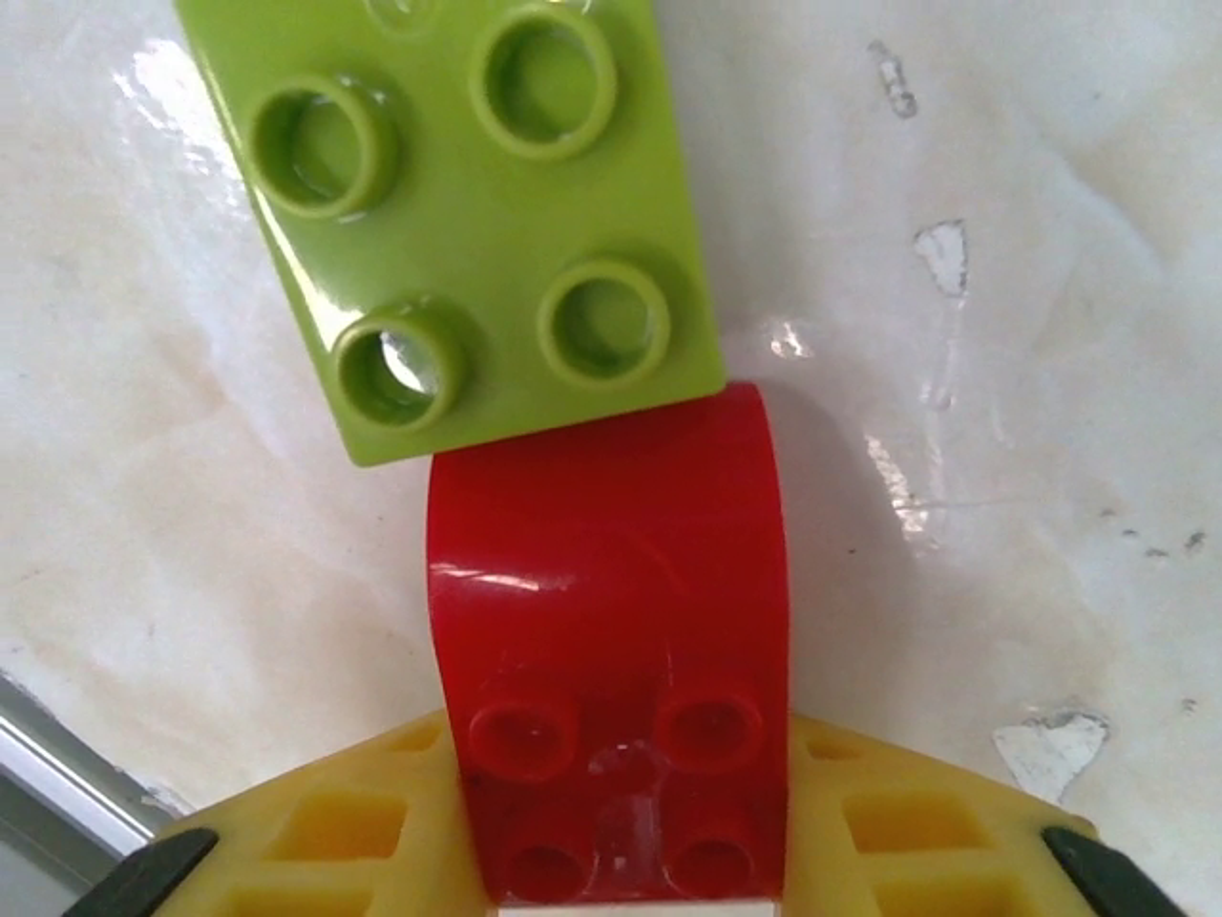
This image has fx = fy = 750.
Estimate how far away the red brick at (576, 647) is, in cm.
6.8
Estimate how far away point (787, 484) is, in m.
0.080
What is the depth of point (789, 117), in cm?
6.7
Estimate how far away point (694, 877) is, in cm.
7.6
